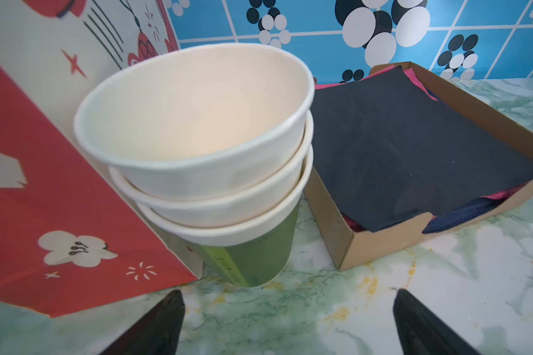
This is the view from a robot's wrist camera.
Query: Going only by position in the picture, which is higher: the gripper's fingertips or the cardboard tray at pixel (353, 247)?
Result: In the picture, the cardboard tray at pixel (353, 247) appears higher than the gripper's fingertips.
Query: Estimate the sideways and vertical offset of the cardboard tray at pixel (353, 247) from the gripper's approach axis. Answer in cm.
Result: The sideways and vertical offset from the gripper's axis to the cardboard tray at pixel (353, 247) is 5.0 centimetres right and 2.1 centimetres down.
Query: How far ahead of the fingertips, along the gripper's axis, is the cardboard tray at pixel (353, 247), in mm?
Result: Around 53 millimetres to go.
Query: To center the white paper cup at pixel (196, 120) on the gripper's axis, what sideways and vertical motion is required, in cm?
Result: It's 5.1 centimetres left and 6.1 centimetres up in the gripper's frame.
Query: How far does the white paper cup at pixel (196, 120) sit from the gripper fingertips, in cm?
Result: Distance is 10.2 centimetres.
